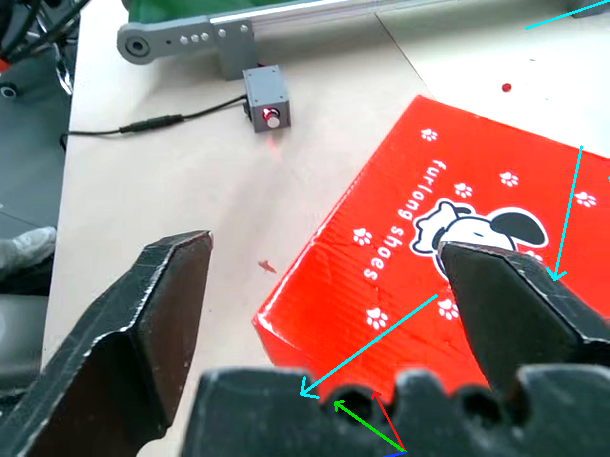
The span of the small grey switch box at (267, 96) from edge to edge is 0.039 m.
